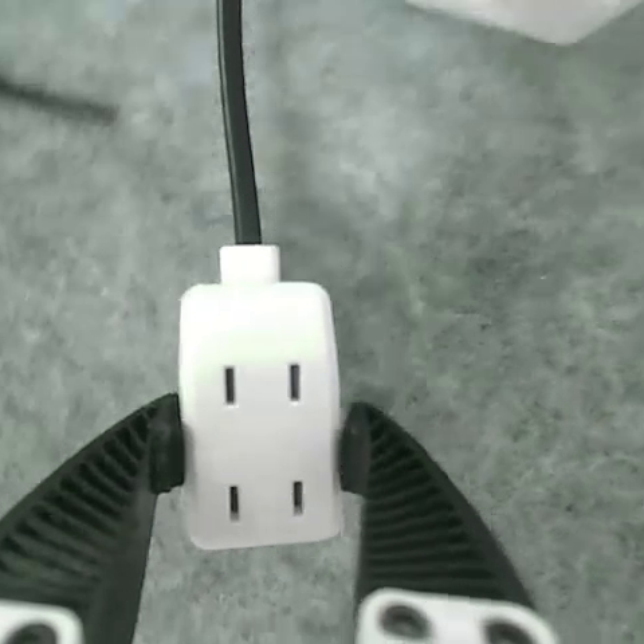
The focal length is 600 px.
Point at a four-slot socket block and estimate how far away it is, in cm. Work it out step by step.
Pixel: (254, 349)
Opposite edges: (253, 246), (265, 545)
Apparent span = √((265 - 253)² + (545 - 246)²) = 299 px
Physical span ≈ 6.0 cm
Depth = focal length × physical span / apparent span = 600 × 6.0 / 299 = 12.0 cm
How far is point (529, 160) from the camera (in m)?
0.137
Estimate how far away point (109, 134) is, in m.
0.144
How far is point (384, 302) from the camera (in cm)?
14.3
